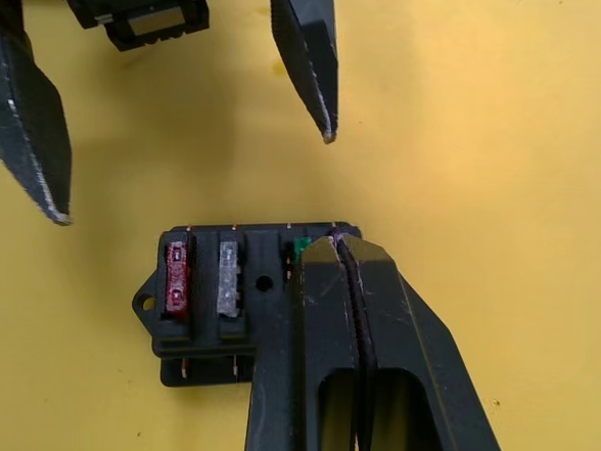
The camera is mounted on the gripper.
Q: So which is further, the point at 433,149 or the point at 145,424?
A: point at 433,149
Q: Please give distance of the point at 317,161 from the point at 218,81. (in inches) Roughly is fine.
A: 2
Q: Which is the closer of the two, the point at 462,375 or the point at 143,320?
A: point at 462,375
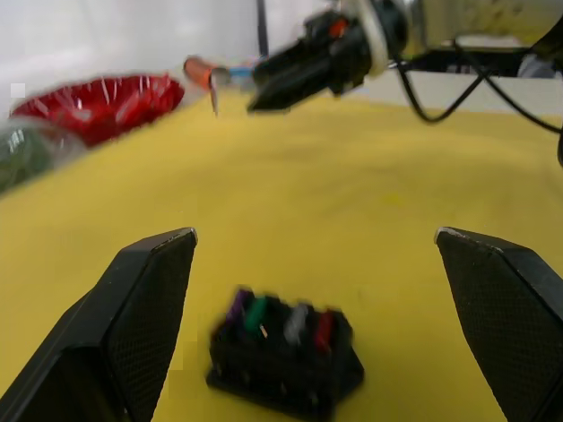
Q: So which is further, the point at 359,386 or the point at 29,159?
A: point at 29,159
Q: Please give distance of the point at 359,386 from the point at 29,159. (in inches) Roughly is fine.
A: 16
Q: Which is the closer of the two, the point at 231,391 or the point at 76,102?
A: point at 231,391
